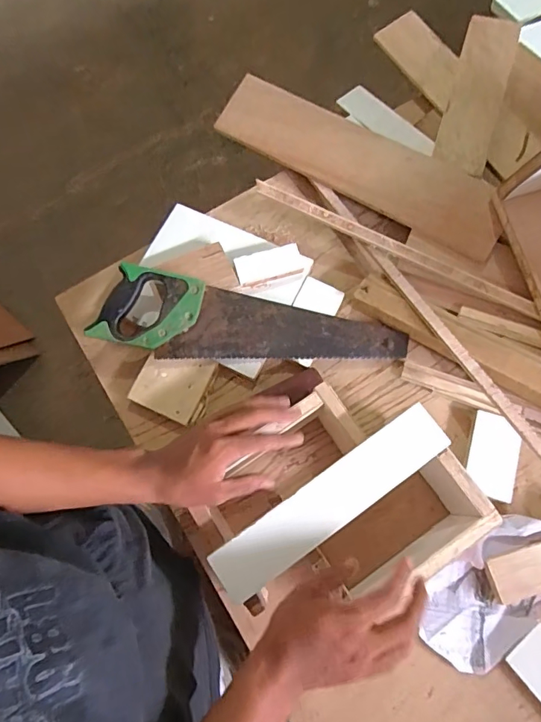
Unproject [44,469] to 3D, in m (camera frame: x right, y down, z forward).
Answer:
(-0.213, 0.102, 0.448)

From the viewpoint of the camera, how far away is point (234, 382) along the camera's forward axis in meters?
0.686

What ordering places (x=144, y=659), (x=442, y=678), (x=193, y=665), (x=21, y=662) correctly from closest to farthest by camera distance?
(x=21, y=662) < (x=144, y=659) < (x=193, y=665) < (x=442, y=678)

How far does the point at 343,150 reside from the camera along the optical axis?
0.765 meters

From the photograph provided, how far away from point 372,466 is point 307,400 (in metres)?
0.111

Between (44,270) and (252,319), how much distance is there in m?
1.273

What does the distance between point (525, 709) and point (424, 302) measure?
52.7cm

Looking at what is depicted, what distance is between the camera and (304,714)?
561 millimetres

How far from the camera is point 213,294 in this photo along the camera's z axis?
677mm

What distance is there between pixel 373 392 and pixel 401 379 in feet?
0.151

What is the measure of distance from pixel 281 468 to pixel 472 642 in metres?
0.315

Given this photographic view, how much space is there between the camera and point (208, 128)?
1.769 m

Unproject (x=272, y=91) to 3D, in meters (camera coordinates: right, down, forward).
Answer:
(0.004, -0.449, 0.791)

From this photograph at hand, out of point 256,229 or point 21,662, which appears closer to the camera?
point 21,662

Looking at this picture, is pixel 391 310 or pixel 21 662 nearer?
pixel 21 662

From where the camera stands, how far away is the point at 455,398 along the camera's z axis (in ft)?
2.239

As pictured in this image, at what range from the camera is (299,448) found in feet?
2.163

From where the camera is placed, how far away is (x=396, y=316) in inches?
27.41

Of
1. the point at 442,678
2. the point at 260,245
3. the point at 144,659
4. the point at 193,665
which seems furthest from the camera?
the point at 260,245

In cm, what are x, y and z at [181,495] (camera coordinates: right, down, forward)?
(-9.1, 13.8, 48.6)

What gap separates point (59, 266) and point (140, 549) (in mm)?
1438

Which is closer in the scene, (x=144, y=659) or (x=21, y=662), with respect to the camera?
(x=21, y=662)

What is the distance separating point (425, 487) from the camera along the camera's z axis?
658 millimetres
